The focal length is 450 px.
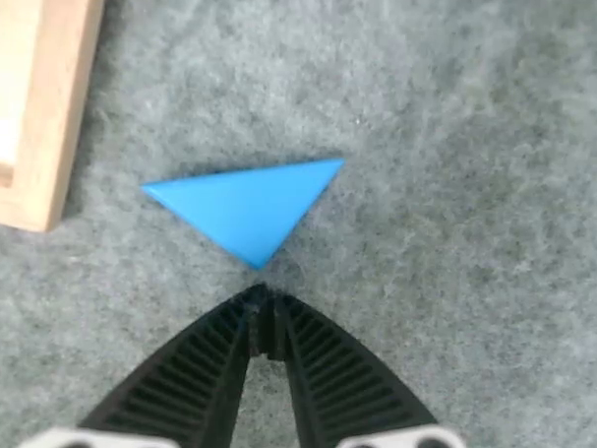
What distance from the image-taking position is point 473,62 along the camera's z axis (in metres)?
0.115

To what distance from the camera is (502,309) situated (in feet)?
0.420

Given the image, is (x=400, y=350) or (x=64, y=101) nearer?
(x=64, y=101)

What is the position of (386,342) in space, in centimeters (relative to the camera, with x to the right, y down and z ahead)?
(2.5, 3.3, 12.7)

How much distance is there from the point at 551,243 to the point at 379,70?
6.8 cm

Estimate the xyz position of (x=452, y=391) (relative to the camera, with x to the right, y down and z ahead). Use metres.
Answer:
(0.045, 0.049, 0.132)

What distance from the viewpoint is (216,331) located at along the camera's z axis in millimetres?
104

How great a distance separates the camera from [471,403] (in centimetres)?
13.3

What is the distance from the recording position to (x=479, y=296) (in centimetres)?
12.7

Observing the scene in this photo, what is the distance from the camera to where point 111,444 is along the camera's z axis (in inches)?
2.75

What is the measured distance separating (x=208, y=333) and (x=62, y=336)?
4.3 cm

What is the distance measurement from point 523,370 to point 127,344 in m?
0.112

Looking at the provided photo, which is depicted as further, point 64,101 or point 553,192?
point 553,192

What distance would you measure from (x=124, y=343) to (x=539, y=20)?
135 millimetres

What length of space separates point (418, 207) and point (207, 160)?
0.186ft

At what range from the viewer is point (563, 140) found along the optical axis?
12.1 cm

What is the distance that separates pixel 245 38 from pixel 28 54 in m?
0.049

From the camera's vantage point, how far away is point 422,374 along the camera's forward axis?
5.12 inches

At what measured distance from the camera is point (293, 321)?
10.8 centimetres

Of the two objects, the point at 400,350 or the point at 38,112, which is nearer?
the point at 38,112

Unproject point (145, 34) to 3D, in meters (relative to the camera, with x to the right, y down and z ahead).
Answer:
(-0.036, -0.045, 0.105)
